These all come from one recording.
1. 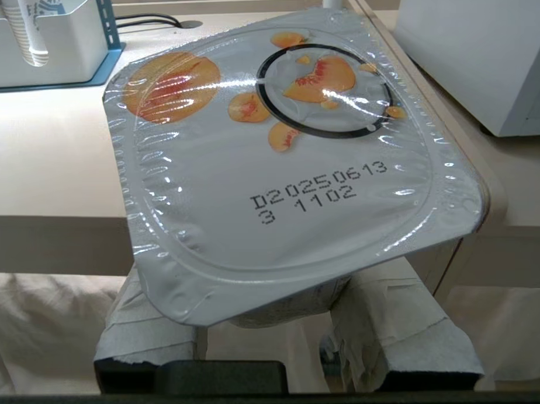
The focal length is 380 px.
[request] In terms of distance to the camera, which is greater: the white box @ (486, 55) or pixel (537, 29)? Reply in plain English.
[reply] Looks like the white box @ (486, 55).
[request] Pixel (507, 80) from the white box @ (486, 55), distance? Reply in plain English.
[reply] Around 5 cm.
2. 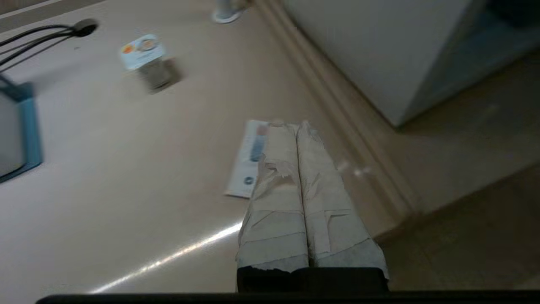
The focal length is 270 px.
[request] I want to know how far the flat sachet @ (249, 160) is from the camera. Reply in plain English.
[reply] Estimated at 39 cm.
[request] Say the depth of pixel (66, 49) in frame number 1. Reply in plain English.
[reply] 53 cm from the camera.
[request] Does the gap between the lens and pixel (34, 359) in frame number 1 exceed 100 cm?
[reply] No
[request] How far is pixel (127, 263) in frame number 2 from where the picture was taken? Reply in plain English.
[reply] The depth is 34 cm.
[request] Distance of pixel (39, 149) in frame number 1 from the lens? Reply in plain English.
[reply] It's roughly 43 cm from the lens.
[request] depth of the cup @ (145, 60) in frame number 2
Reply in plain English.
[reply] Estimated at 43 cm.
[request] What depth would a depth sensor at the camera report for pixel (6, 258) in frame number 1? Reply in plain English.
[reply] The depth is 38 cm.
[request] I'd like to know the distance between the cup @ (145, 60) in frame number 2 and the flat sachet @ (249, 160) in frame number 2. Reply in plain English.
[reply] Around 23 cm.
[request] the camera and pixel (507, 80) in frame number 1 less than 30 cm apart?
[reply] No
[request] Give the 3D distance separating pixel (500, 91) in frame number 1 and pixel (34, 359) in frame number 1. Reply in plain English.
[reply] roughly 86 cm
